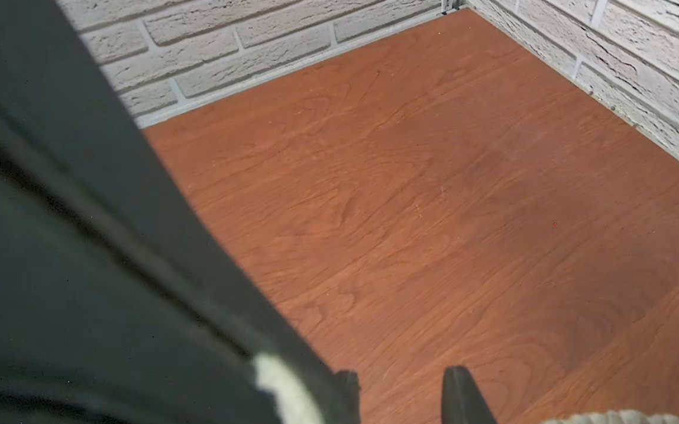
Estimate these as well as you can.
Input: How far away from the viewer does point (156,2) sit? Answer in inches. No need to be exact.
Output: 22 inches
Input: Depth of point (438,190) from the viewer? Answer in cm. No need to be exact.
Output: 45 centimeters
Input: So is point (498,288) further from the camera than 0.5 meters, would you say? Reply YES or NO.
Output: NO
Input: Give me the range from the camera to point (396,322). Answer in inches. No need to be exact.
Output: 15 inches
